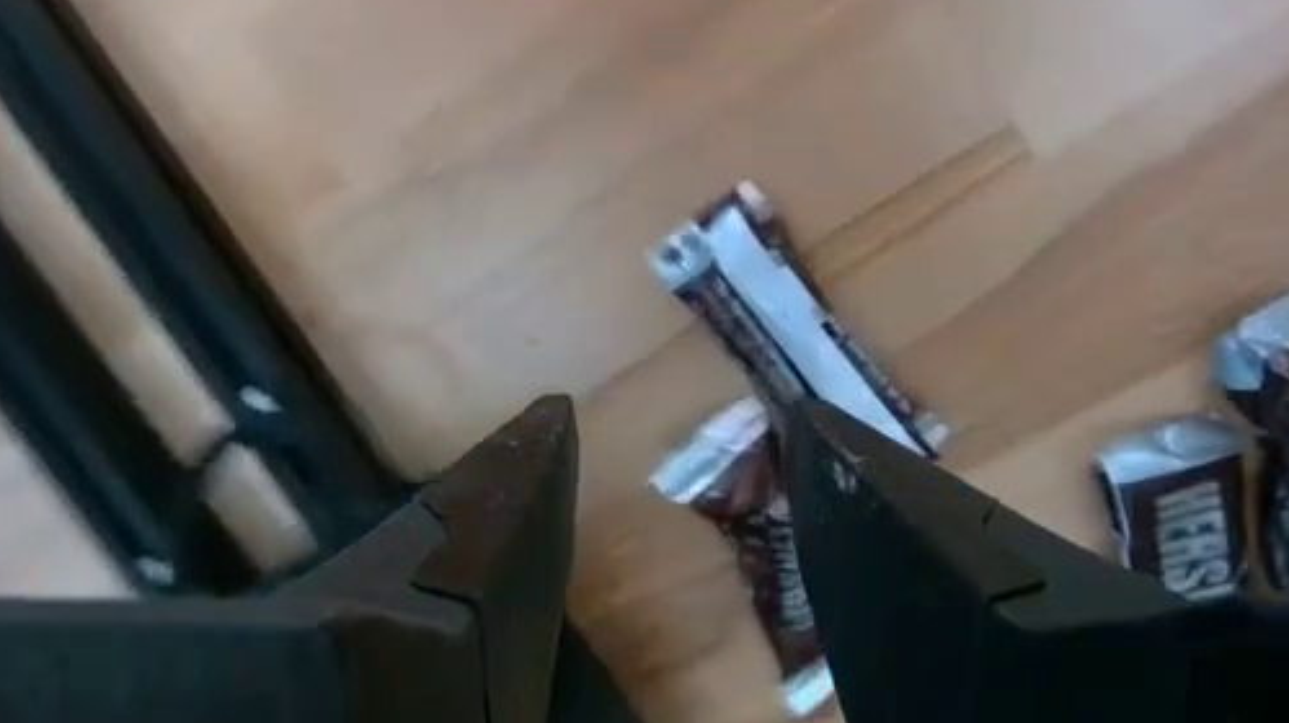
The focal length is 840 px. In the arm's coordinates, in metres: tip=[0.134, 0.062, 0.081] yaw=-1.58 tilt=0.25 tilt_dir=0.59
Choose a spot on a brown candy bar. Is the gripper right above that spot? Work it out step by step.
Brown candy bar: pixel (1171, 468)
Where the gripper would land: (712, 317)
Error right in the image ≈ 0.100 m
Error up in the image ≈ -0.030 m
Image right, in the arm's axes = (cos(yaw), sin(yaw)) = (cos(-1.58), sin(-1.58)) = (-0.009, -1.000)
Image up, in the arm's axes = (-sin(yaw), cos(yaw)) = (1.000, -0.009)
Move = error right * image right + error up * image up = 0.100 * (-0.009, -1.000) + (-0.030) * (1.000, -0.009) = (-0.031, -0.100) m
New position = tip + move = (0.134, 0.062) + (-0.031, -0.100) = (0.103, -0.038) m
Length of the move = sqrt((-0.031)^2 + (-0.100)^2) = 0.105 m
Lined up (within 0.02 m)? 0.105 >= 0.02, so no
